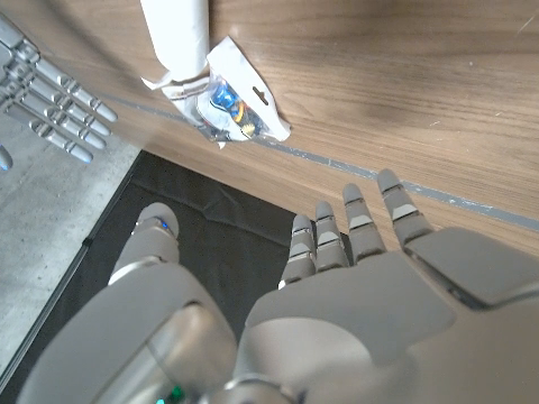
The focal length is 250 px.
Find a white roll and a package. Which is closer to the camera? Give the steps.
White roll: at (176, 17), depth ≈ 18.4 cm
Package: at (224, 102), depth ≈ 26.7 cm
Depths: 18.4 < 26.7
Answer: white roll
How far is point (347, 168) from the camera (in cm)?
33.3
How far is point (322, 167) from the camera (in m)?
0.362
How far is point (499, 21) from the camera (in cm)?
13.7
